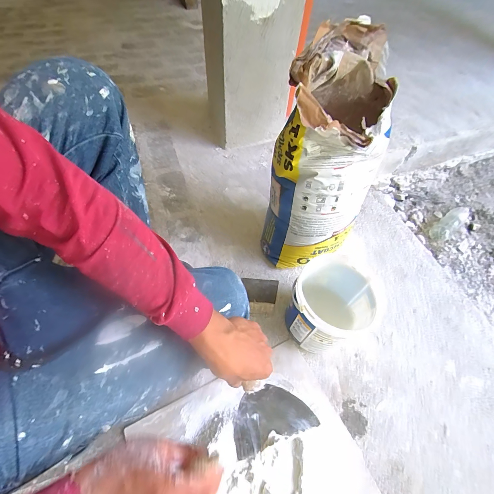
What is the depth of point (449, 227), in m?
1.079
